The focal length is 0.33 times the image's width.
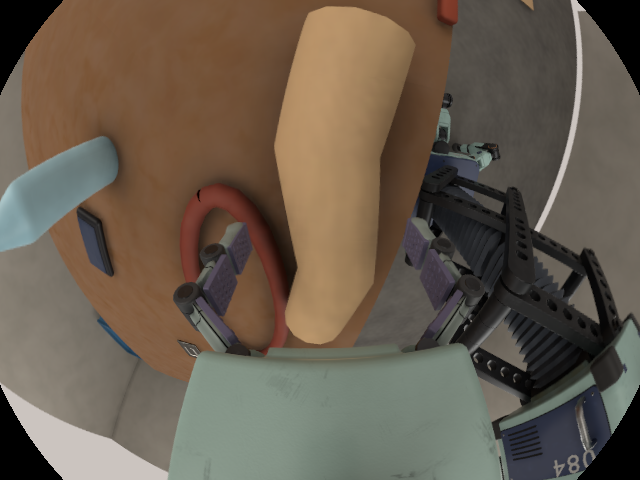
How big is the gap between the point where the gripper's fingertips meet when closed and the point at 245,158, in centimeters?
9.6

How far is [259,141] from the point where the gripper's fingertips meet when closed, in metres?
0.09

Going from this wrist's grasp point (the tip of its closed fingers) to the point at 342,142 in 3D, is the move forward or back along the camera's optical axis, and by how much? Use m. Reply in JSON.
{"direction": "back", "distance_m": 0.047}

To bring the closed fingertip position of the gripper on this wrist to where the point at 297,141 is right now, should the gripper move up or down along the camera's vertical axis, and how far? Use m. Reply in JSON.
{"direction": "up", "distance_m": 0.044}

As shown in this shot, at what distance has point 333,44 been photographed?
68 mm

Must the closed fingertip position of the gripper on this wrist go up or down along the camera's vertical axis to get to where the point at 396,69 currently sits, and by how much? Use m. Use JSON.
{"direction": "up", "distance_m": 0.079}

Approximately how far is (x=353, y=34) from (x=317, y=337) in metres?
0.23

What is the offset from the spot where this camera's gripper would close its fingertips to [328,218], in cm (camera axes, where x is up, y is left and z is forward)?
(0.7, 0.0, -2.3)

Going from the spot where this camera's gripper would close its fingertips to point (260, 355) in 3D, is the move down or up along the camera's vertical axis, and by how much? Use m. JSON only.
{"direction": "down", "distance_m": 0.042}

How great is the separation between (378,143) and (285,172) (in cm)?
5.4

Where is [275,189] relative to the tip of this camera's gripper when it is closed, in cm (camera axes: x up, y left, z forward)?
(4.0, 4.4, 3.9)

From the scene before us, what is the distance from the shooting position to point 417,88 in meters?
0.12

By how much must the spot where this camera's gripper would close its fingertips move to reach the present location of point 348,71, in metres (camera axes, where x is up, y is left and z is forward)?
(0.071, -0.008, -0.066)

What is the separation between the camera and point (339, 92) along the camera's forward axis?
0.262 feet

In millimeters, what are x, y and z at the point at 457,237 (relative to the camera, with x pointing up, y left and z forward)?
(7, -394, 519)

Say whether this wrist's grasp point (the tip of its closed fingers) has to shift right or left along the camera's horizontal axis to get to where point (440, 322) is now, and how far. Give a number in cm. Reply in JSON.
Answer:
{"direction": "right", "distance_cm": 4.1}

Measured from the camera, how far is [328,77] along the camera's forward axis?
3.02 inches

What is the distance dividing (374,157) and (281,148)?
0.167ft

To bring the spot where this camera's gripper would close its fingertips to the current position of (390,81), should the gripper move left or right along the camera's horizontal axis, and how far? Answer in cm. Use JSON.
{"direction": "right", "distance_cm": 3.0}

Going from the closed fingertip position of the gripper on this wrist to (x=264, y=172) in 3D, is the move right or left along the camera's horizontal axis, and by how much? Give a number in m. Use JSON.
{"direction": "left", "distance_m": 0.052}
